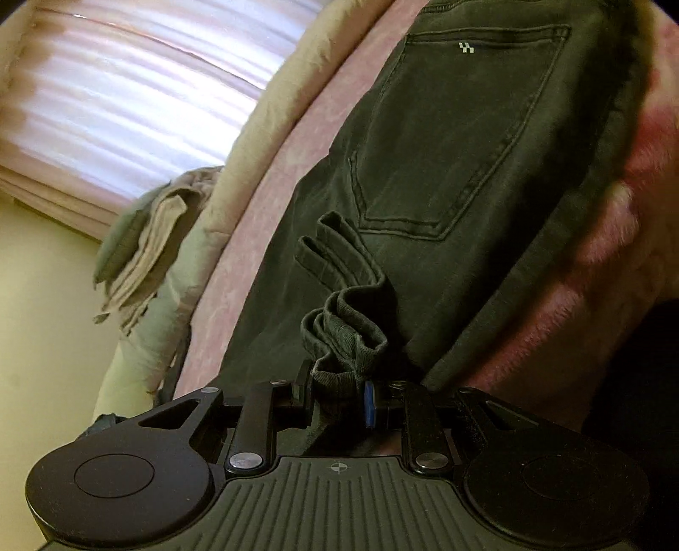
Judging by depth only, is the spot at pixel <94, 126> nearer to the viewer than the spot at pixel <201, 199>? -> No
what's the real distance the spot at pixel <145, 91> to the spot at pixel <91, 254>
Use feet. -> Around 4.2 feet, point to point.
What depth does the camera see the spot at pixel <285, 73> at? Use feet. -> 2.1 feet, roughly.
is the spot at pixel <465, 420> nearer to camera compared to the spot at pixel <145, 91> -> Yes
